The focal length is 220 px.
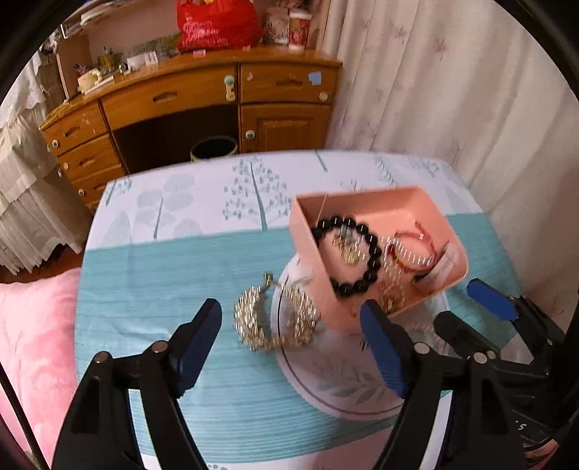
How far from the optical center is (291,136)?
0.80 m

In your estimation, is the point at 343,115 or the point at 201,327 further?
the point at 343,115

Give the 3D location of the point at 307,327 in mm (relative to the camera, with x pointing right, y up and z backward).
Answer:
(17, -74, -189)

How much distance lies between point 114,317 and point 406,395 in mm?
248

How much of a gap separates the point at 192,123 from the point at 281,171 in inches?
30.61

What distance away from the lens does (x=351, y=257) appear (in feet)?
0.74

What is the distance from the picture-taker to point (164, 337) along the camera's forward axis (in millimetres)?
169

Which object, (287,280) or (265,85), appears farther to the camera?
(265,85)

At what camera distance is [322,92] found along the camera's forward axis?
0.65 metres

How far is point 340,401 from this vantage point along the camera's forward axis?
155mm

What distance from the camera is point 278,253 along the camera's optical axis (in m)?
0.23

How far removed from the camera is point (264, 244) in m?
0.23

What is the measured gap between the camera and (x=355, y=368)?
0.564 feet

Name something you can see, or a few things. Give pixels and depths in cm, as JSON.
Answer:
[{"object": "teal-and-white tree-print cloth", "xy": [174, 260], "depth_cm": 21.0}]

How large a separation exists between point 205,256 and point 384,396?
224 mm

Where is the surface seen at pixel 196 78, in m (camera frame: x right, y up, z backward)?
(-0.287, 0.522, -0.509)

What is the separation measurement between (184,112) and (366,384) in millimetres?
943

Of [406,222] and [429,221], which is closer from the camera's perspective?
[429,221]
